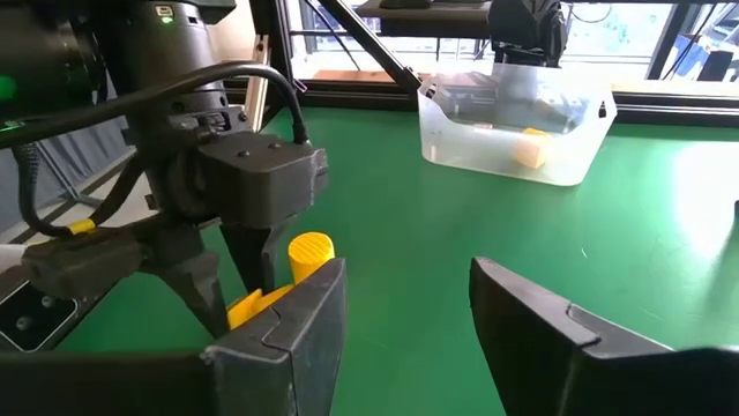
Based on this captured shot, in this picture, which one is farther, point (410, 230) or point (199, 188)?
point (410, 230)

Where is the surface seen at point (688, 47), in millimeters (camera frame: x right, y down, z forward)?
(1857, -972, 2230)

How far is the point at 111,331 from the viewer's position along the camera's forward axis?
0.269 meters

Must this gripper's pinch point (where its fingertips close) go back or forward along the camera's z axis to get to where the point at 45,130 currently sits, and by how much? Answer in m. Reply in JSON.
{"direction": "forward", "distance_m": 0.033}

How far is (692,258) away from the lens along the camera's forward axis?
312 mm

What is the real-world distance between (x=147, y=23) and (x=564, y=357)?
0.722 feet

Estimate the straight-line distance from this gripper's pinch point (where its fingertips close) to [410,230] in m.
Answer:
0.240

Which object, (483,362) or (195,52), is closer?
(195,52)

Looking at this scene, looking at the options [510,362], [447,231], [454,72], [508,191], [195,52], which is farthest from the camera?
[454,72]

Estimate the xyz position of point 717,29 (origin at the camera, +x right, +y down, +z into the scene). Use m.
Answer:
(2.399, -1.279, 2.645)

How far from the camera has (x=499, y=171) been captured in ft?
1.337

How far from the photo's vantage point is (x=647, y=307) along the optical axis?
0.275m

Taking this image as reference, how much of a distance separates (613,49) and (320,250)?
129.97 inches

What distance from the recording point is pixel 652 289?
0.945 ft

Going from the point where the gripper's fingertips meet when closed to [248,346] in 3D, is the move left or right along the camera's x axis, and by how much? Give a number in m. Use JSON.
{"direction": "left", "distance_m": 0.031}

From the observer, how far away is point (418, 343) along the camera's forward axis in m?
0.257

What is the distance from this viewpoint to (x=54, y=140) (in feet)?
5.725

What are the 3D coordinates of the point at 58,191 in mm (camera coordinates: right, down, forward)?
(-1523, -95, 1786)

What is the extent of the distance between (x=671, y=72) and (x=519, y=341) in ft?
9.757

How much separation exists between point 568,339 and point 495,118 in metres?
0.494

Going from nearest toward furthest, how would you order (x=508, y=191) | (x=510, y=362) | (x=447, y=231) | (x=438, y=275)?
(x=510, y=362) < (x=438, y=275) < (x=447, y=231) < (x=508, y=191)

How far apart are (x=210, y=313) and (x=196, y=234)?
0.053 metres

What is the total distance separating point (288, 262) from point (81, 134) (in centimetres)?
212.7

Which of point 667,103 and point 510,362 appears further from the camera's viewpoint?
point 667,103

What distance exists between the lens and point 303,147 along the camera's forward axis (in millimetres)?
201

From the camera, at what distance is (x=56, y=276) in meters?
0.162

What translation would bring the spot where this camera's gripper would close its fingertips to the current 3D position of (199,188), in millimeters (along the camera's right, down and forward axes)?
(-106, -30, 92)
